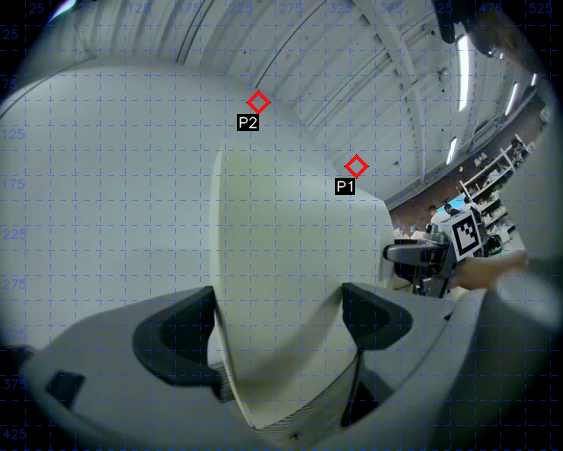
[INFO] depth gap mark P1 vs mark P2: 175 centimeters
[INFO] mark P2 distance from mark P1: 252 centimeters
